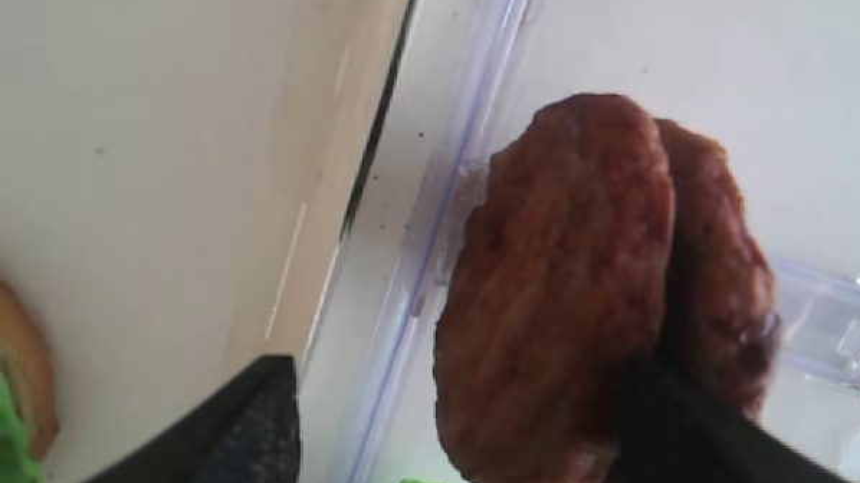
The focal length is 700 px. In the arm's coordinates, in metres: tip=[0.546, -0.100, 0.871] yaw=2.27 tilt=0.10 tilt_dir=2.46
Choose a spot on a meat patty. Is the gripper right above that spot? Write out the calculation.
Meat patty: pixel (557, 283)
Where the gripper would land: (457, 375)
Error right in the image ≈ 0.017 m
Error up in the image ≈ 0.019 m
Image right, in the arm's axes = (cos(yaw), sin(yaw)) = (cos(2.27), sin(2.27)) = (-0.644, 0.765)
Image up, in the arm's axes = (-sin(yaw), cos(yaw)) = (-0.765, -0.644)
Move = error right × image right + error up × image up = 0.017 × (-0.644, 0.765) + 0.019 × (-0.765, -0.644) = (-0.025, 0.001) m
Goal = tip + move = (0.546, -0.100) + (-0.025, 0.001) = (0.521, -0.099) m
Distance to move = √((-0.025)² + 0.001²) = 0.025 m
Lined up (within 0.02 m)? 0.025 ≥ 0.02, so no
